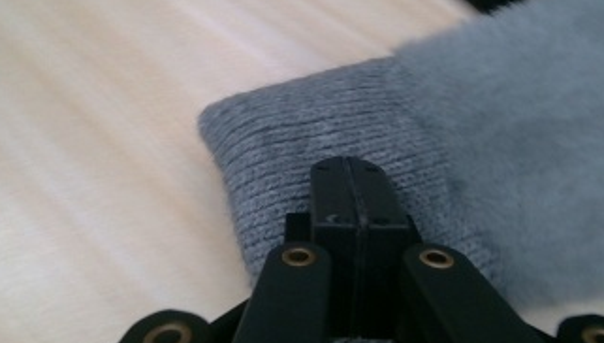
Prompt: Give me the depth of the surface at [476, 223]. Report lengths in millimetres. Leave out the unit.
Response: 119

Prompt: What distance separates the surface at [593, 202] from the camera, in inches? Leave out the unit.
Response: 4.6

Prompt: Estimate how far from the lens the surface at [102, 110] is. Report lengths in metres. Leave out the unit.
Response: 0.147

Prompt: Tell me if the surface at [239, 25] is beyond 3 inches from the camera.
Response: Yes

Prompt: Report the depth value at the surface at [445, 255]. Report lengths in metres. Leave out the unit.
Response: 0.074

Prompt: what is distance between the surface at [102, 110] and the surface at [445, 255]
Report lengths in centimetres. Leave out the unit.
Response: 12.8

